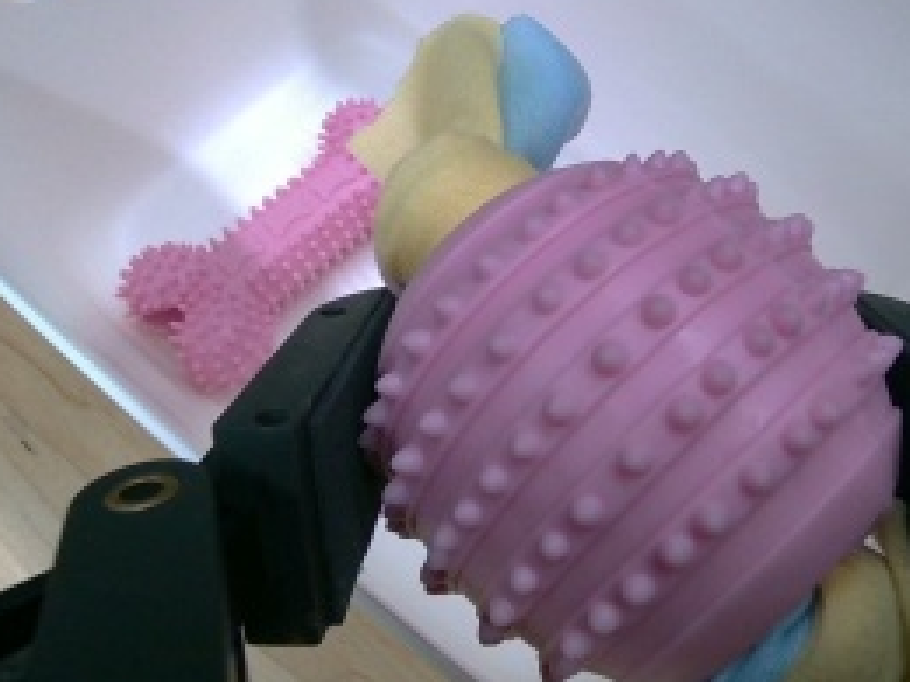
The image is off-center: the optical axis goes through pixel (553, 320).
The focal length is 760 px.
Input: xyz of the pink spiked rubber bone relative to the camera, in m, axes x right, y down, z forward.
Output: (-0.110, -0.009, 0.247)
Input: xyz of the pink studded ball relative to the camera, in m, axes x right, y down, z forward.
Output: (0.007, 0.009, 0.064)
